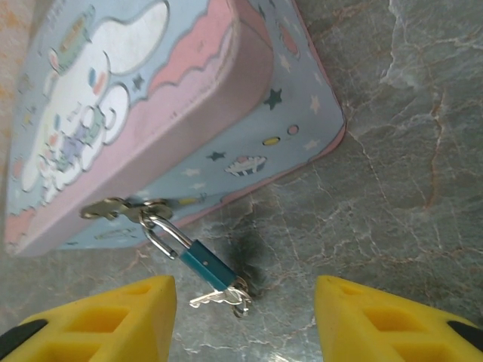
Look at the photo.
<question>To reach the pastel cartoon tin at <151, 113> in this image, which way should the small teal padlock at <202, 262> go vertically?</question>
<answer>Up.</answer>
<question>is the small teal padlock at <202, 262> sitting to the right of the fingers?</question>
<answer>Nope.</answer>
<question>Would the gripper fingertips overshoot the pastel cartoon tin at <151, 113> given a forward move of 0.025 metres?</question>
<answer>Yep.</answer>
<question>In which horizontal direction in the image should the gripper be moved to line up with the pastel cartoon tin at <151, 113>?</question>
<answer>Left.</answer>
<question>The pastel cartoon tin at <151, 113> is the target. Does the small teal padlock at <202, 262> need to go farther from the camera or closer to it to reach it? Answer with one word.</question>
<answer>Closer.</answer>
